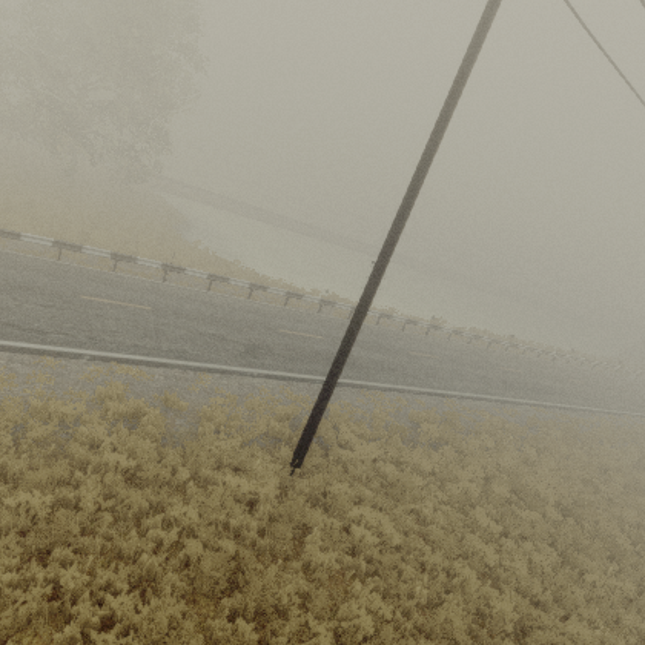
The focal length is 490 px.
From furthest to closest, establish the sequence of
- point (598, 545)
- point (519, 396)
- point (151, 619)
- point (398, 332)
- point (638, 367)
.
point (638, 367) > point (398, 332) > point (519, 396) > point (598, 545) > point (151, 619)

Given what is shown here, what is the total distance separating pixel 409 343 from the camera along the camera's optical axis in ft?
85.1

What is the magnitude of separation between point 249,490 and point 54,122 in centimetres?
2796

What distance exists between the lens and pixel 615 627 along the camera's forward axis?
1027cm

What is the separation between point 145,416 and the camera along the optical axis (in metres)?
10.7

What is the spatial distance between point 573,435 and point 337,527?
632 inches

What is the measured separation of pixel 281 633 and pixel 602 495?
558 inches

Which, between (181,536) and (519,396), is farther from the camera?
(519,396)

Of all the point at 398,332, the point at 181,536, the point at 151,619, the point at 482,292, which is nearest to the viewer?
the point at 151,619

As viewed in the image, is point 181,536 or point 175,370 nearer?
point 181,536

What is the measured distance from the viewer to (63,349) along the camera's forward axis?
12550mm

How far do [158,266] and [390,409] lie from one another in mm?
11045

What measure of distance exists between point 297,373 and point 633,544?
11.6m

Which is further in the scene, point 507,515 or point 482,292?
point 482,292

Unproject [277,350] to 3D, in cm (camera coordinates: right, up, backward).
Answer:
(-164, -107, -1781)

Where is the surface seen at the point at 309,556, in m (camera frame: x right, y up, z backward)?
(-0.24, -4.34, -8.92)

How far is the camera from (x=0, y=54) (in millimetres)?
29761

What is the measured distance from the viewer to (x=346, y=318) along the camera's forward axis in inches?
1064

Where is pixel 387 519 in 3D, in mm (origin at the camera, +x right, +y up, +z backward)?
(1394, -4232, -10354)

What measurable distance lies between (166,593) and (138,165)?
32.6 m

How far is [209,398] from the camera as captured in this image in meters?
12.7
